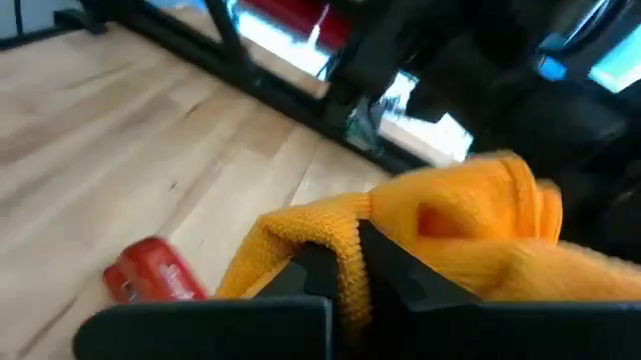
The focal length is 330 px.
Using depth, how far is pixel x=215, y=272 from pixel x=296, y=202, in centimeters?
About 14.3 centimeters.
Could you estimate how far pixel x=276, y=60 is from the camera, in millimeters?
It's 659 millimeters away.
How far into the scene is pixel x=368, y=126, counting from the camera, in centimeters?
56.9 centimeters from the camera.
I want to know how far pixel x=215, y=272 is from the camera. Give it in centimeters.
30.4 centimeters.
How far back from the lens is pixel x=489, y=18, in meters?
Maybe 0.190 meters.
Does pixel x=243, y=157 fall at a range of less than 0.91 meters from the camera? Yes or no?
yes
